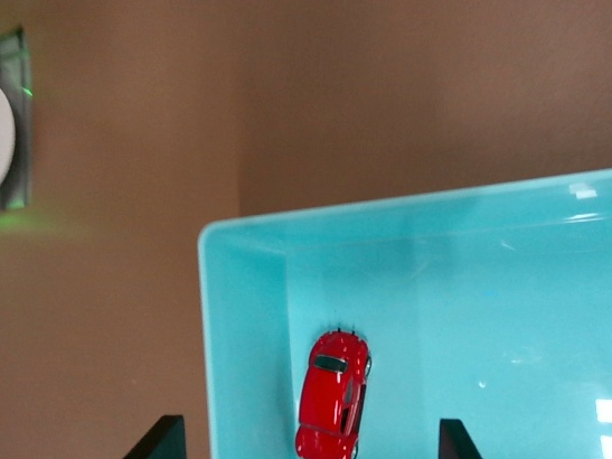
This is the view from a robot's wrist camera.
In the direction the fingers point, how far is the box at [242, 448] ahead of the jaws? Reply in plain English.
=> About 10.7 cm.
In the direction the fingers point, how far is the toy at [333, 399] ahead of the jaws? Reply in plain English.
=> About 13.8 cm.
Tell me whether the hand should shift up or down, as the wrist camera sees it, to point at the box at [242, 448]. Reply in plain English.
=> It's down.
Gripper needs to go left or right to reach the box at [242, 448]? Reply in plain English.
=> Left, that's it.
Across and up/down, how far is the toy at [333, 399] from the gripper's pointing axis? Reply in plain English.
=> Move the gripper 0.5 cm to the right and 4.8 cm down.
